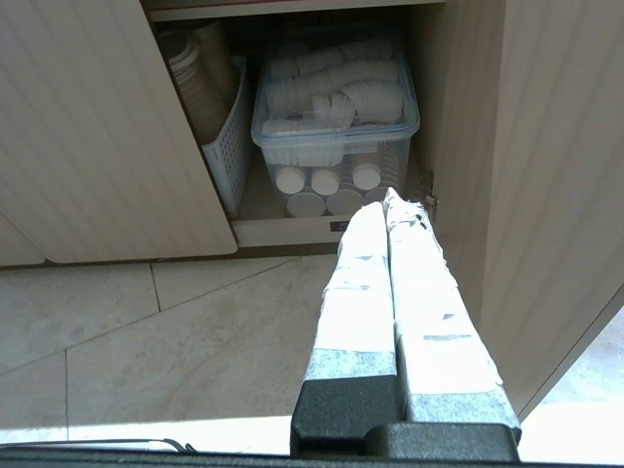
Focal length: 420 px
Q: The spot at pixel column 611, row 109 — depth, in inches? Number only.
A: 10.5
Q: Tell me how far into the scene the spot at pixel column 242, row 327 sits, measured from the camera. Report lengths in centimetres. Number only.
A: 86.1
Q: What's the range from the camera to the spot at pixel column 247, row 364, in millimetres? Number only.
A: 804
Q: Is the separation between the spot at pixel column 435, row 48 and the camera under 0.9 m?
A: Yep.
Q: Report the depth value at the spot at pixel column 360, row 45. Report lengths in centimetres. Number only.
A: 94.9
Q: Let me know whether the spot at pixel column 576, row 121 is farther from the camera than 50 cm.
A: Nope.
